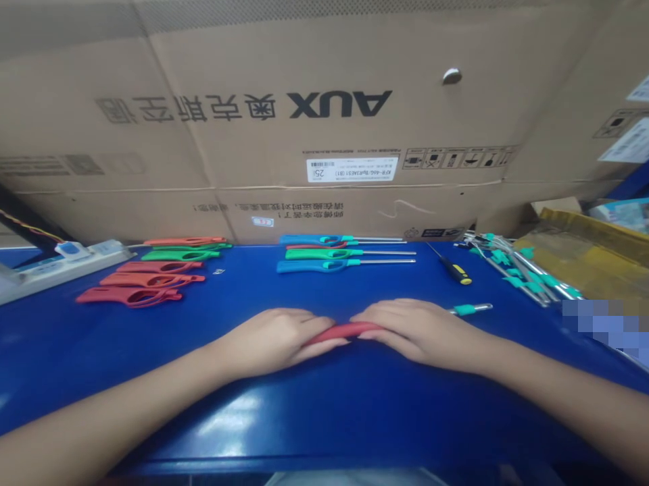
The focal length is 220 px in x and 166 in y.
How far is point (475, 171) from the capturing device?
0.37 m

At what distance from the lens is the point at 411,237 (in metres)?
0.48

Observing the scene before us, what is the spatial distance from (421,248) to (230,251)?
0.41m

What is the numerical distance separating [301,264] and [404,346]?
23.5 cm

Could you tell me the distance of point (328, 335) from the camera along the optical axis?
23.9 cm

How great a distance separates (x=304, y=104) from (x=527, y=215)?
1.724ft

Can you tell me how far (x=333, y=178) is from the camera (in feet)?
1.20

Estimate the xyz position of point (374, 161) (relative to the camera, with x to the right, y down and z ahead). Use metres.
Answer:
(0.079, -0.170, 0.344)

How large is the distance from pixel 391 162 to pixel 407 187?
6.8 centimetres

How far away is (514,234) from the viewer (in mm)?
518

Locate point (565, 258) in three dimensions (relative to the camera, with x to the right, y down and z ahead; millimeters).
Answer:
(413, 34, 383)

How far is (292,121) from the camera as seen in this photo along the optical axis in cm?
29.9

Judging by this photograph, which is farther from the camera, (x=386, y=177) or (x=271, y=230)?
(x=271, y=230)

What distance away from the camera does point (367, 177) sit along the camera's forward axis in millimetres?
366

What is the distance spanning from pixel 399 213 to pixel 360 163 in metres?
0.15

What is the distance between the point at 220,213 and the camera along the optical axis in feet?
1.39

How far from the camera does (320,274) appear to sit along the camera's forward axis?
39.9 cm

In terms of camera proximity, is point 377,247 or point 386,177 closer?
point 386,177

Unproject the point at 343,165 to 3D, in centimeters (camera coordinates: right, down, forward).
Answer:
(3.1, -16.5, 35.0)

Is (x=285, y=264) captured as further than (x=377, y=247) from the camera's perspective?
No

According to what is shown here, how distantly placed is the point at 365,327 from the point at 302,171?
31.4cm
